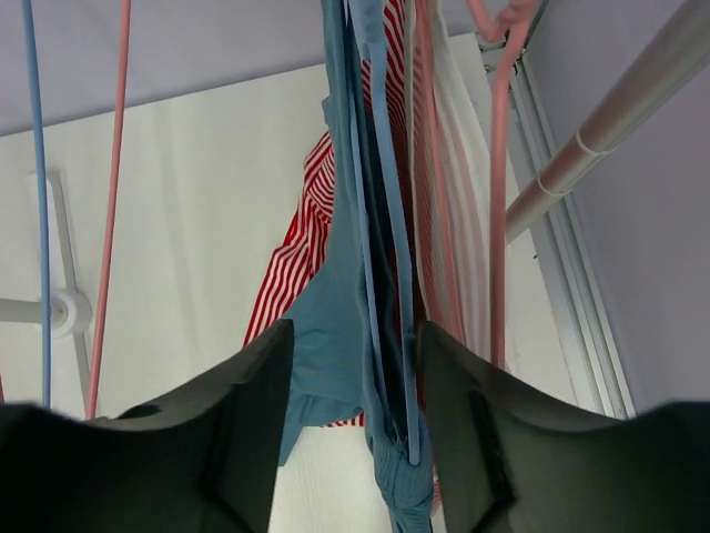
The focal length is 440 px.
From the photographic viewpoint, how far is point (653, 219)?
1.380 ft

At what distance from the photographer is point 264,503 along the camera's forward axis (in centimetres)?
10.3

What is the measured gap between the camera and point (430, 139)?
22.7cm

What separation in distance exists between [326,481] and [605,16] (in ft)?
1.88

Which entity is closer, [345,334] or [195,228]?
[345,334]

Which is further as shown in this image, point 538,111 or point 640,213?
point 538,111

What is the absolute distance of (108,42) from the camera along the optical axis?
47.2cm

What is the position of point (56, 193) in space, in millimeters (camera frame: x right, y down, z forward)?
(-388, -99, 549)

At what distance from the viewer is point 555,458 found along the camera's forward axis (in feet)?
0.16

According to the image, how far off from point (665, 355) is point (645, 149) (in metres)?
0.21

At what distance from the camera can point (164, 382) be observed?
0.52 m

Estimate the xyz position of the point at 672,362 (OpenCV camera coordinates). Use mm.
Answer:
(314, 91, 431)

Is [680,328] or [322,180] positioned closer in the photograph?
[680,328]

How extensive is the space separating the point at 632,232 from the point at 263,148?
44.3cm

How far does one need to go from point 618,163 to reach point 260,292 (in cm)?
42.5

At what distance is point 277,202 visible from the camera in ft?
1.80

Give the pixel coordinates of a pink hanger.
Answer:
(499, 168)

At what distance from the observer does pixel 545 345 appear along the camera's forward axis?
50.6 centimetres
